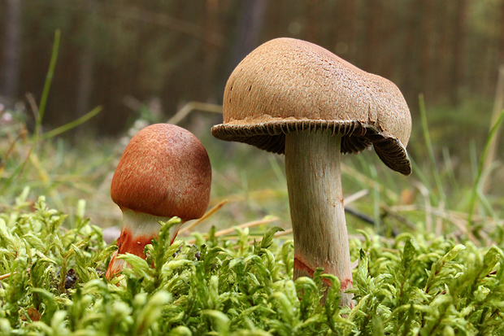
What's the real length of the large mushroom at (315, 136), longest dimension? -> 3.4 inches.
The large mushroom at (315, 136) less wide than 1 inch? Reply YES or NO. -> NO.
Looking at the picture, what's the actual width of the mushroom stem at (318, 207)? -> 0.7 inches.
